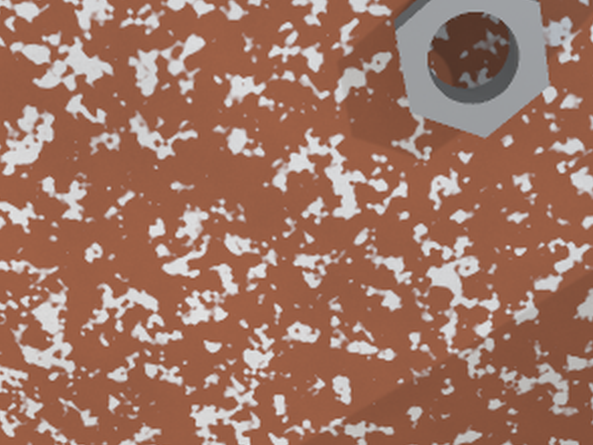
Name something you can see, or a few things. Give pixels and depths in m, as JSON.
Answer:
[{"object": "nut", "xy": [493, 93], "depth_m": 0.225}]

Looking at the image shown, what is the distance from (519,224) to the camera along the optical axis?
0.249 meters

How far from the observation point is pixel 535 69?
8.59 inches

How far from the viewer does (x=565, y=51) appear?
0.233 meters

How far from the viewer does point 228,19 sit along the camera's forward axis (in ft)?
0.778

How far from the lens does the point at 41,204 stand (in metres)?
0.257

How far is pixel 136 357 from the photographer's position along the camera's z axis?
27.0 centimetres

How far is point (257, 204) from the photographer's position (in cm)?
25.2

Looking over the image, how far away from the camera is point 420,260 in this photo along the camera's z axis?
0.834 feet
